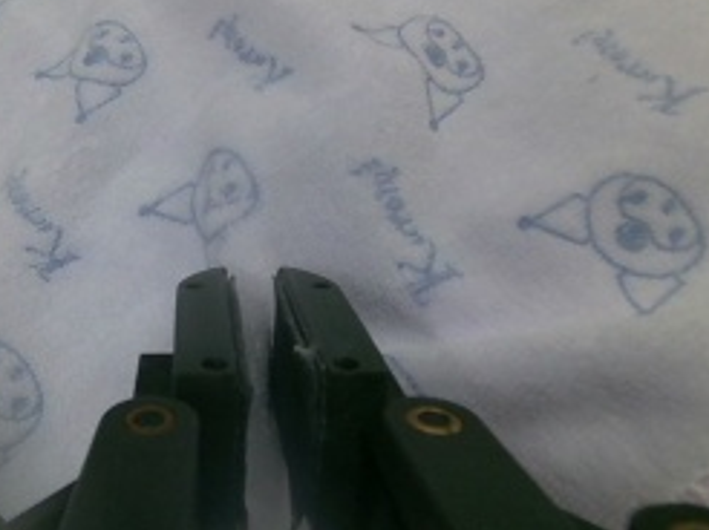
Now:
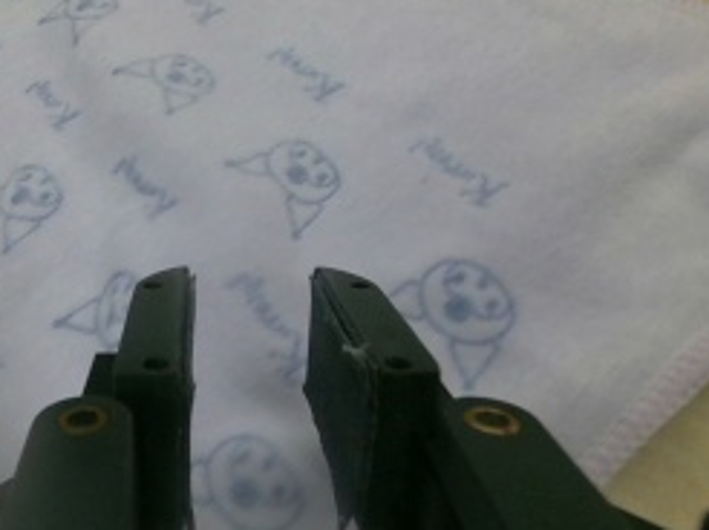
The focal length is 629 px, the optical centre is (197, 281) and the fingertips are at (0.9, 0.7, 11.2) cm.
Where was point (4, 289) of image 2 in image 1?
[79, 167]
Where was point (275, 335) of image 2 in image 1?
[406, 241]
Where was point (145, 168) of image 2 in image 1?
[250, 31]
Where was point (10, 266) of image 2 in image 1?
[86, 139]
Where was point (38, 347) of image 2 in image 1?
[122, 237]
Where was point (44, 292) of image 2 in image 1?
[128, 173]
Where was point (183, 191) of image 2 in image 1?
[299, 57]
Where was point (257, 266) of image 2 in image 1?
[391, 153]
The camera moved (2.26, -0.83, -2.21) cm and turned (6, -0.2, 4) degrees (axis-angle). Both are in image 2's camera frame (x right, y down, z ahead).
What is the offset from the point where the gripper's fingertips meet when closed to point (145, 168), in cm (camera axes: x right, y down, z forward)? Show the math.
Same point in image 1: (250, 31)
Lens distortion: small
Corrected for the turn = (250, 31) rotated by (-6, 0.2, -4) degrees = (236, 101)
Shift in x = 236 − 145 = 91 px
Pixels from centre = 236 − 197 = 39 px
Depth = (focal length × move right − pixels from centre × move ahead) / shift = (629 × 2.26 − 39 × (-2.21)) / 91 = (1421.54 − (-86.19)) / 91 = 1507.73 / 91 = 16.6 cm
Right of the camera = (x − centre x) × depth / focal length = (145 − 197) × 16.6 / 629 = -1.4 cm
Down from the camera = (y − centre y) × depth / focal length = (168 − 281) × 16.6 / 629 = -3.0 cm
Offset = (right, down, depth) − fingertips = (-1.4, -3.0, 16.6) − (0.9, 0.7, 11.2) = (-2.3, -3.7, 5.4) cm
Between the fingers? no
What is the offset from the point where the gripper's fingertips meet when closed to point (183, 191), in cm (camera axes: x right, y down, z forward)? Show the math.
Same point in image 1: (299, 57)
Lens distortion: small
Corrected for the turn = (299, 57) rotated by (-6, 0.2, -4) degrees = (285, 122)
Shift in x = 285 − 183 = 102 px
Pixels from centre = 285 − 197 = 88 px
Depth = (focal length × move right − pixels from centre × move ahead) / shift = (629 × 2.26 − 88 × (-2.21)) / 102 = (1421.54 − (-194.48)) / 102 = 1616.02 / 102 = 15.8 cm
Right of the camera = (x − centre x) × depth / focal length = (183 − 197) × 15.8 / 629 = -0.4 cm
Down from the camera = (y − centre y) × depth / focal length = (191 − 281) × 15.8 / 629 = -2.3 cm
Offset = (right, down, depth) − fingertips = (-0.4, -2.3, 15.8) − (0.9, 0.7, 11.2) = (-1.3, -3.0, 4.6) cm
Between the fingers? no
